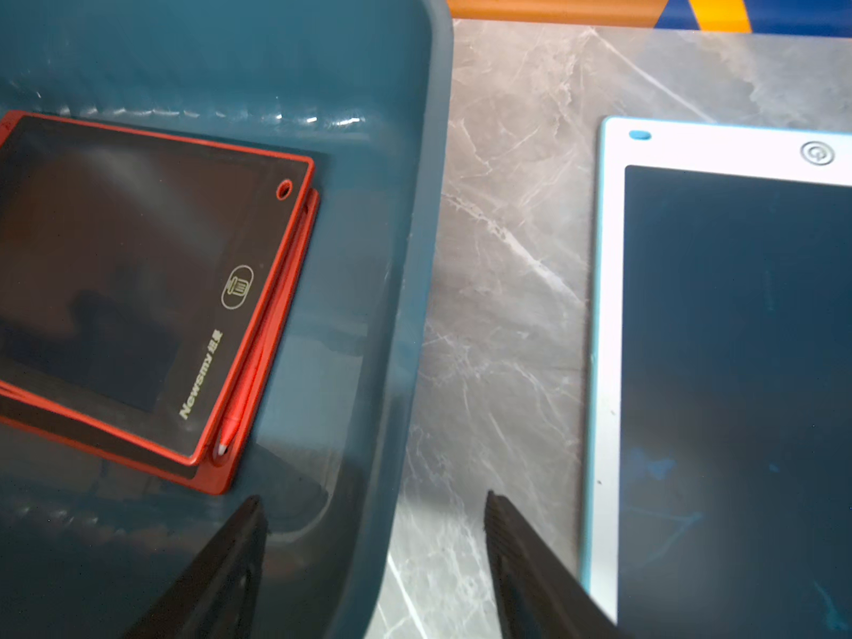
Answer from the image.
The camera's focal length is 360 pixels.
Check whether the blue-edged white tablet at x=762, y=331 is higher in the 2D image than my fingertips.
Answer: yes
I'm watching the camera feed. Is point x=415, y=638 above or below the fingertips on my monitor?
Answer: below
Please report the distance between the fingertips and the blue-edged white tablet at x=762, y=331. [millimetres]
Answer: 178 millimetres
